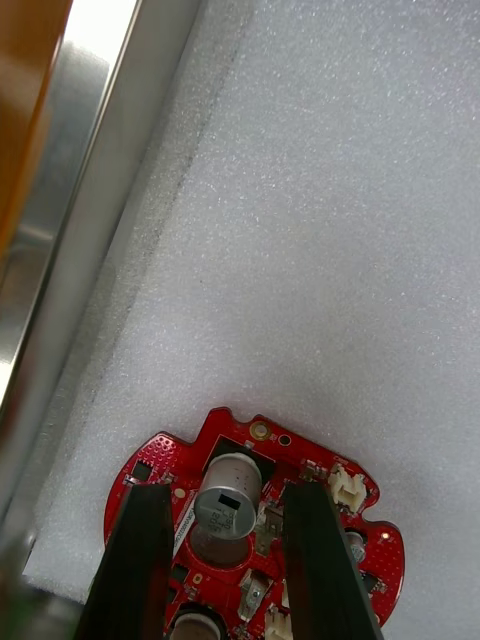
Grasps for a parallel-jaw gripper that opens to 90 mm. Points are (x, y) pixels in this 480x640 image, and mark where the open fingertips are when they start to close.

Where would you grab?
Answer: [[220, 566], [240, 393]]

